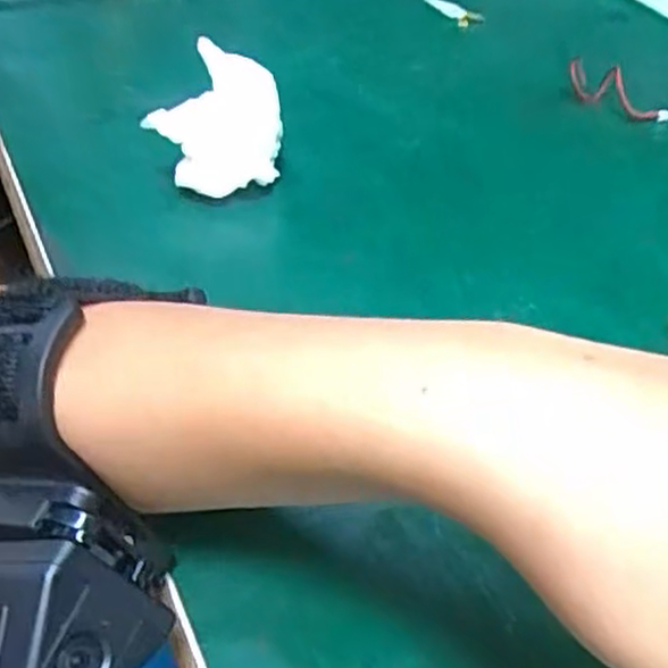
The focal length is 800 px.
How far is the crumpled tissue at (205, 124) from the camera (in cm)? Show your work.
Edge pixels: (208, 37), (208, 198)
Real size ≈ 6.5 cm
Size in the image = 198 − 37 = 161 px
Distance from the camera = focal length × real size / size in the image = 800 × 6.5 / 161 = 32.3 cm
